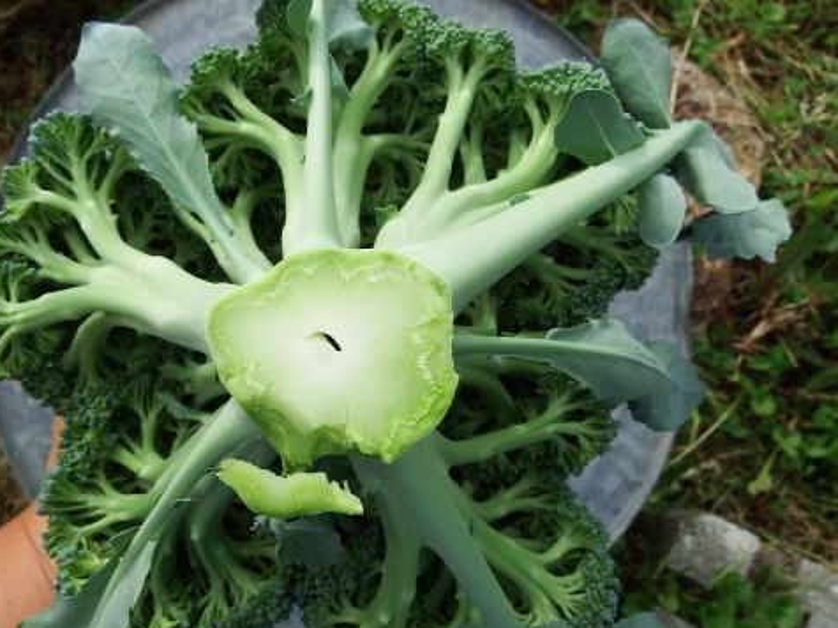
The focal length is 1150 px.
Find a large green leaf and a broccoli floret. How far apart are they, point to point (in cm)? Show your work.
Large green leaf: pixel (611, 367), depth ≈ 37.2 cm
Broccoli floret: pixel (187, 549), depth ≈ 40.7 cm
Offset in the image plane ≈ 15.6 cm
Depth offset = 40.7 - 37.2 = 3.5 cm
Straight-line distance = sqrt(offset in the image plane^2 + depth offset^2) = sqrt(15.6^2 + 3.5^2) = 16.0 cm
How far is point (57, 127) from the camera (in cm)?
40.7
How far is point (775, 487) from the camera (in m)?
0.566
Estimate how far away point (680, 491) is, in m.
0.566
